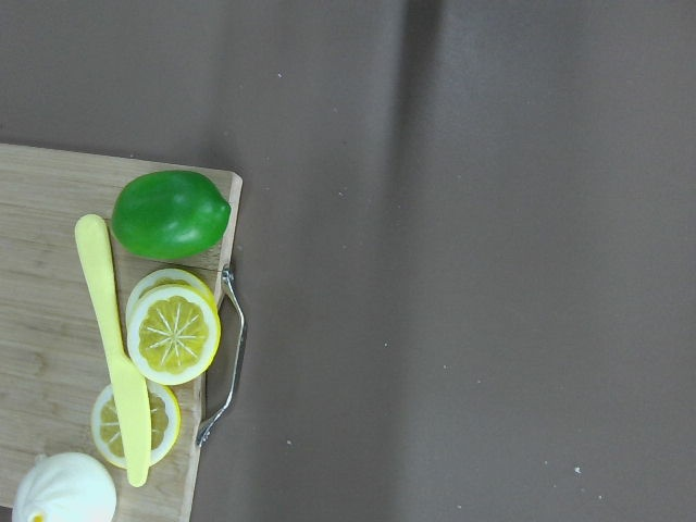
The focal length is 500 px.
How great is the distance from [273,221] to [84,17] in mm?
208

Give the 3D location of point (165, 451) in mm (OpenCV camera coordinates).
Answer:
(-115, 121, 315)

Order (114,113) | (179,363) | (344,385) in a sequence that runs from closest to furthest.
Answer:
(179,363)
(344,385)
(114,113)

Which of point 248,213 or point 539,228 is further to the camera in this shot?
point 248,213

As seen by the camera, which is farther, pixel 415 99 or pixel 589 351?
pixel 415 99

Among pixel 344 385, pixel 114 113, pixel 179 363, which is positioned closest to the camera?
pixel 179 363

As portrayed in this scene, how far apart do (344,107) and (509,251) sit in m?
0.14

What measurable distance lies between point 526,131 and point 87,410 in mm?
336

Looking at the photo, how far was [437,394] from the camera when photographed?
0.32 m

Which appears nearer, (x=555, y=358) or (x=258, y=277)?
(x=555, y=358)

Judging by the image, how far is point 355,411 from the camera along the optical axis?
0.32 metres

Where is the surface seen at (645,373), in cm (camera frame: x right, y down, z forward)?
(17.9, 6.9, 30.4)

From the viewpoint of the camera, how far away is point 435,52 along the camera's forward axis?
0.33 m

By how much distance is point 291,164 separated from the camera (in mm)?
338

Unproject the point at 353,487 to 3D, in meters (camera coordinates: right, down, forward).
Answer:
(0.003, 0.145, 0.320)

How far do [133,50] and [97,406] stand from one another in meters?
0.25

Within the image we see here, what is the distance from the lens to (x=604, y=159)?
0.32 m

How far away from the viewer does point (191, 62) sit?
0.35m

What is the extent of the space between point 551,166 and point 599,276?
0.245ft

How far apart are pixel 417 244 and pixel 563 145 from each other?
4.39 inches

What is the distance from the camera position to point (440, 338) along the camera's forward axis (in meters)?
0.32

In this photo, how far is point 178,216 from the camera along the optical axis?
28.2 cm

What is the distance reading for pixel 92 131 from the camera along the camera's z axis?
35.7cm
